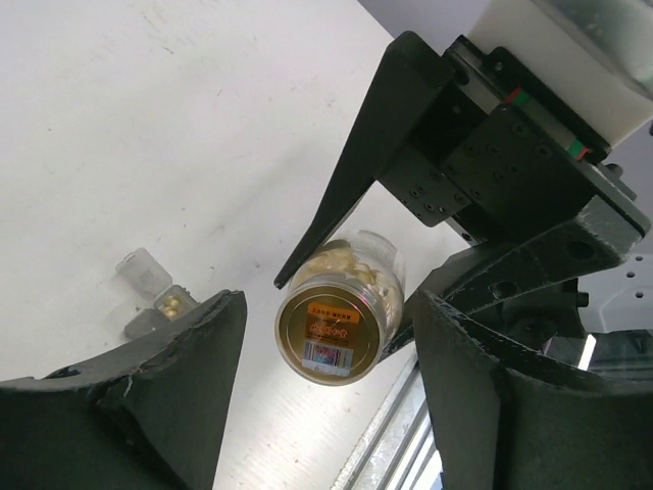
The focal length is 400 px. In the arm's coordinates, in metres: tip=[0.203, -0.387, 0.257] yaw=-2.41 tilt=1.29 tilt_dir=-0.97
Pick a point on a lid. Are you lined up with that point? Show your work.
Lid: at (330, 339)
Where the gripper would land if lowered vertically: (327, 297)
Gap right in the image: about 0.000 m
Gap up in the image: about -0.016 m
Image right, in the arm's axes = (cos(yaw), sin(yaw)) = (cos(-2.41), sin(-2.41)) = (-0.744, -0.668)
Image up, in the arm's axes = (-sin(yaw), cos(yaw)) = (0.668, -0.744)
Move = gap right * image right + gap up * image up = 0.000 * (-0.744, -0.668) + (-0.016) * (0.668, -0.744) = (-0.011, 0.012) m
Target = tip + move = (0.203, -0.387) + (-0.011, 0.012) = (0.192, -0.375) m
Distance to move = sqrt((-0.011)^2 + 0.012^2) = 0.016 m
Lined up (within 0.02 m)? 0.016 < 0.02, so yes
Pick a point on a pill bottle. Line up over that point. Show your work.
Pill bottle: at (339, 316)
Where the gripper would land if lowered vertically: (327, 297)
Gap right in the image: about 0.001 m
Gap up in the image: about -0.009 m
Image right, in the arm's axes = (cos(yaw), sin(yaw)) = (cos(-2.41), sin(-2.41)) = (-0.744, -0.668)
Image up, in the arm's axes = (-sin(yaw), cos(yaw)) = (0.668, -0.744)
Move = gap right * image right + gap up * image up = 0.001 * (-0.744, -0.668) + (-0.009) * (0.668, -0.744) = (-0.007, 0.006) m
Target = tip + move = (0.203, -0.387) + (-0.007, 0.006) = (0.196, -0.381) m
Distance to move = sqrt((-0.007)^2 + 0.006^2) = 0.009 m
Lined up to begin with (within 0.02 m)? 0.009 < 0.02, so yes
